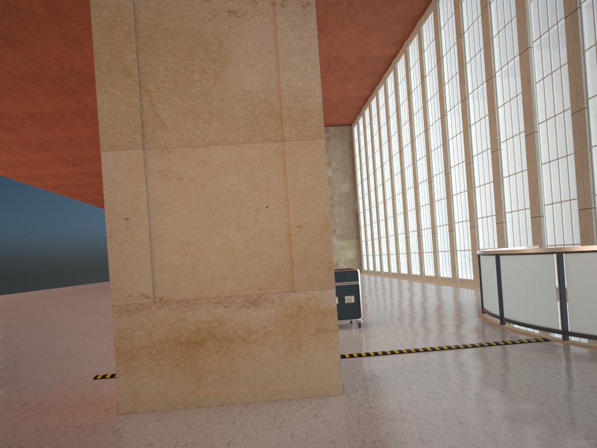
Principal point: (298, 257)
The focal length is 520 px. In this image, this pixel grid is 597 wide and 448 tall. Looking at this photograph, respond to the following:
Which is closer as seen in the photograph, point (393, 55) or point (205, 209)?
point (205, 209)

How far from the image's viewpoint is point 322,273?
7.09 metres

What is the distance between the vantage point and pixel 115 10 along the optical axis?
693 cm

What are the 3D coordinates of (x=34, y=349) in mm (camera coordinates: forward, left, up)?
(13756, 7050, -2433)

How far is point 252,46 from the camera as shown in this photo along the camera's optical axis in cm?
707

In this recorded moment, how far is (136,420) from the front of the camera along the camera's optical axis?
6530 millimetres

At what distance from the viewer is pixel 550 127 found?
20489 millimetres

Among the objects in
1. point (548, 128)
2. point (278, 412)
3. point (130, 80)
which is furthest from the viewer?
point (548, 128)

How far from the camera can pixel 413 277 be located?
1594 inches

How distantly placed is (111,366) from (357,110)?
162 feet

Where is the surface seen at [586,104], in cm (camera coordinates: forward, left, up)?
(1802, -1007, 535)

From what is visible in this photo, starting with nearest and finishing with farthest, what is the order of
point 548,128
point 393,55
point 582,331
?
point 582,331
point 548,128
point 393,55

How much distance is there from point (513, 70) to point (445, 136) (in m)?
8.47

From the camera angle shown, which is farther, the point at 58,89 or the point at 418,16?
the point at 58,89

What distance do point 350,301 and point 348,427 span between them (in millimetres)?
7799

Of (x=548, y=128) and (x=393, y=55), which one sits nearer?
(x=548, y=128)

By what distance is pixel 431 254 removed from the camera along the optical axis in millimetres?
36167

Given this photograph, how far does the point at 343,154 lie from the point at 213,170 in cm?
5606

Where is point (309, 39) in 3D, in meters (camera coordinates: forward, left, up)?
(7.10, -0.16, 2.99)

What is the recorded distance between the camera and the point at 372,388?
7.27 meters

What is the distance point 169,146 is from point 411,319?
939 centimetres

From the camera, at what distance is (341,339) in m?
11.7

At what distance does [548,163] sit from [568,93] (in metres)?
2.82
